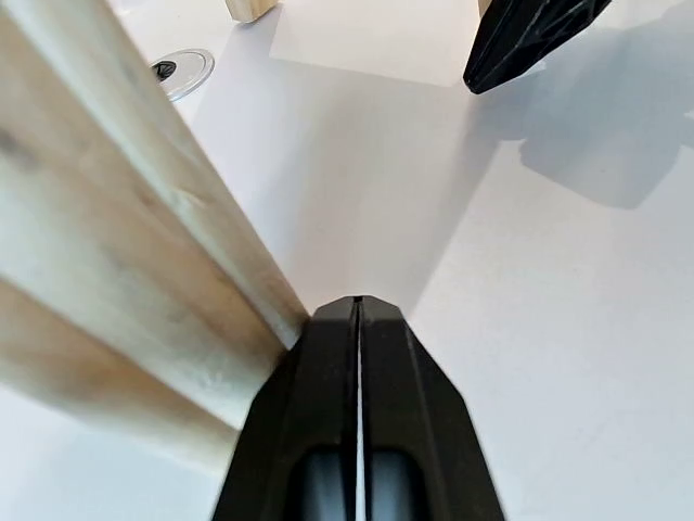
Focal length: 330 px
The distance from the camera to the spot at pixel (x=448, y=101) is 16.2 cm.
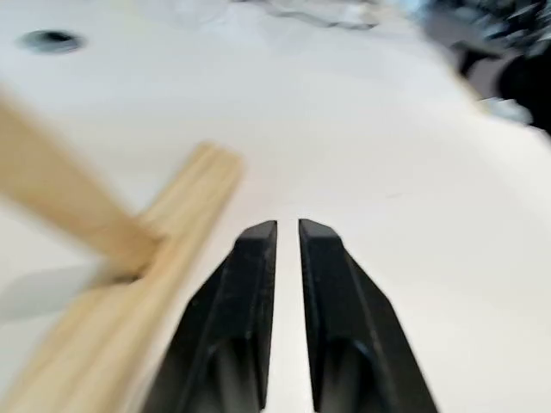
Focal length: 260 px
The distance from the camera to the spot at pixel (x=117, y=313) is 11.6 cm.
